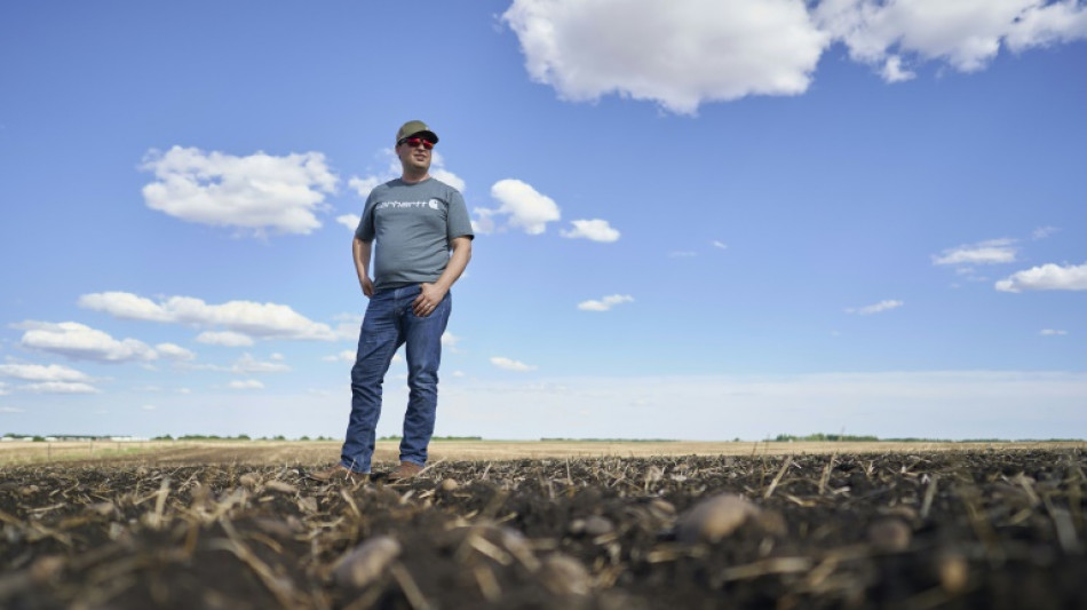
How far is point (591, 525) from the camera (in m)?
2.67
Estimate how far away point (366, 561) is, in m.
2.20
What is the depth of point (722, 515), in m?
2.38
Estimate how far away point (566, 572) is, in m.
2.09
